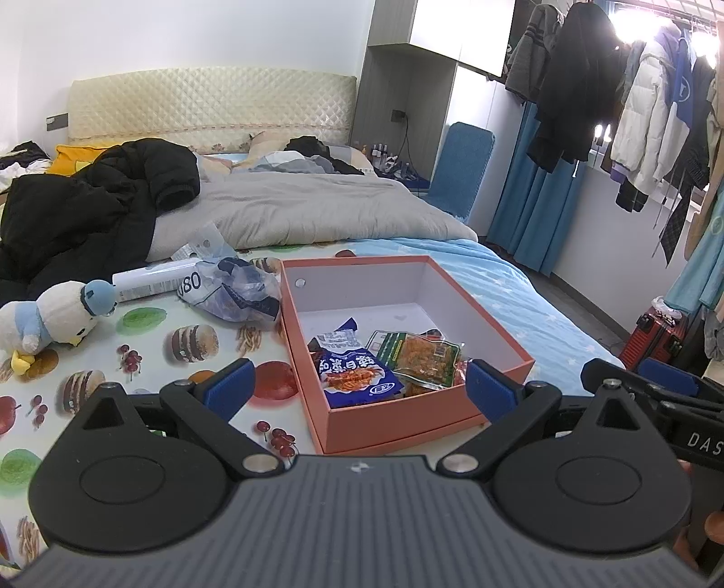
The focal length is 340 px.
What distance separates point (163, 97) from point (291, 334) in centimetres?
176.1

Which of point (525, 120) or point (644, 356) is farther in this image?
point (525, 120)

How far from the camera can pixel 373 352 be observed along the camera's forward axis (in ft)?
1.654

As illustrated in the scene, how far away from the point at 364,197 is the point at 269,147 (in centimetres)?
84.4

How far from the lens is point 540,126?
1217 millimetres

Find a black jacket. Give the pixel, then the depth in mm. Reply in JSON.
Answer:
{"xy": [91, 204], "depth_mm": 572}

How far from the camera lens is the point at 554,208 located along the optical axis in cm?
200.4

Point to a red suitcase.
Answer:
[656,335]

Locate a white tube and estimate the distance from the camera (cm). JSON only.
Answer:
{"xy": [154, 281], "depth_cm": 58.2}

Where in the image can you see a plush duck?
(50,317)

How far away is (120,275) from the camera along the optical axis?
0.549 m

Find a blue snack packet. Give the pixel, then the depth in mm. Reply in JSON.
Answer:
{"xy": [358, 373], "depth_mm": 438}

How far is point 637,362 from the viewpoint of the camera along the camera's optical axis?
119.8 cm

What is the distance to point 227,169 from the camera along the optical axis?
1.255 meters

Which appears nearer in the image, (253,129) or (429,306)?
(429,306)

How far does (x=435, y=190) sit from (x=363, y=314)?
1529mm

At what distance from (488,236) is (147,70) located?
2.629 metres

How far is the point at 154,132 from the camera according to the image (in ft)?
4.954

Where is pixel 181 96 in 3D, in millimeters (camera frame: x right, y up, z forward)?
(-1007, 1052, 1483)

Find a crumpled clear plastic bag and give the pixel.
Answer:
(235, 290)

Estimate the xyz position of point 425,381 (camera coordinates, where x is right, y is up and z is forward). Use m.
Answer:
(0.091, -0.138, 0.462)

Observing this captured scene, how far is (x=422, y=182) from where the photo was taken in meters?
2.020
